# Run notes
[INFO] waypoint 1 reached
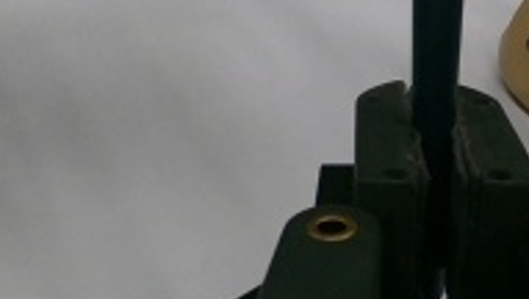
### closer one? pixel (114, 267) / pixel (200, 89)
Pixel (114, 267) is closer to the camera.

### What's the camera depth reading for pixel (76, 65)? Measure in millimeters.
Maybe 274 mm.

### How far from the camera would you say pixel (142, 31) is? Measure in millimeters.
It's about 290 mm away.

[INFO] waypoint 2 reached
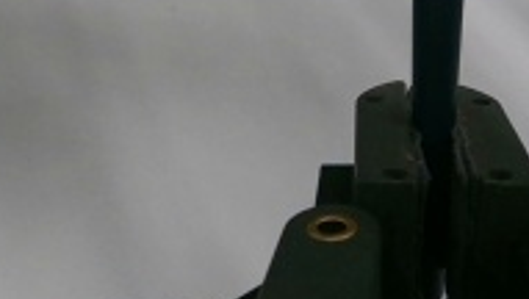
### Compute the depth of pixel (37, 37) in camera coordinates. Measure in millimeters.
233 mm or so.

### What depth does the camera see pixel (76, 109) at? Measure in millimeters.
The camera is 207 mm from pixel (76, 109).

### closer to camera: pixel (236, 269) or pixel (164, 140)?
Pixel (236, 269) is the nearer one.

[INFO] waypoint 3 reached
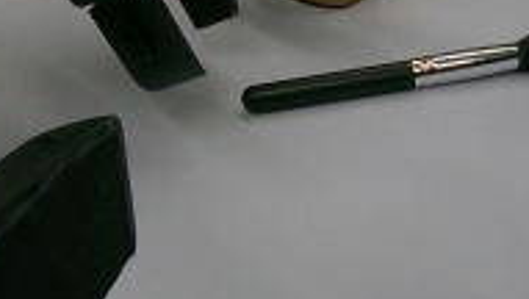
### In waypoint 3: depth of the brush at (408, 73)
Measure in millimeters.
248 mm or so.

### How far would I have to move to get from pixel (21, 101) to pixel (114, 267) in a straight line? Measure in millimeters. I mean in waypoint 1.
94 mm

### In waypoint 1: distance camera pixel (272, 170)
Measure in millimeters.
It's about 225 mm away.

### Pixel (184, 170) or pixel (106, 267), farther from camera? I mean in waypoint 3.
pixel (184, 170)

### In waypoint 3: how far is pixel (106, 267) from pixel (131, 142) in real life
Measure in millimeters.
I'd say 184 mm.

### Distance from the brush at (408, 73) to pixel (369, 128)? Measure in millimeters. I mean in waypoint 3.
Best guess: 30 mm.

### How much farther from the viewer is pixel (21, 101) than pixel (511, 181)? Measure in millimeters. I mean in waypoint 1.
Around 191 mm deeper.

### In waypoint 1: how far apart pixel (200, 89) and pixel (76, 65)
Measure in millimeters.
Roughly 57 mm.

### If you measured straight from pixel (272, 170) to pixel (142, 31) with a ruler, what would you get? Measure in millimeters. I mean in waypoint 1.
roughly 107 mm

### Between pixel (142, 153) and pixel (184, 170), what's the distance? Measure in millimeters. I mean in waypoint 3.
Estimated: 23 mm.

